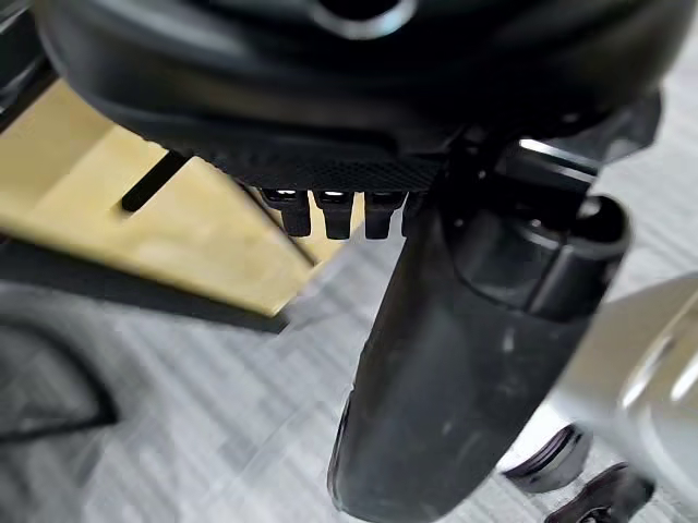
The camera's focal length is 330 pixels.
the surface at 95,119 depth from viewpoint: 16.7 cm
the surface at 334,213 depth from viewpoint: 14.9 cm
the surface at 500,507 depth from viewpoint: 58.0 cm
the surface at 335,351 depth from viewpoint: 69.9 cm
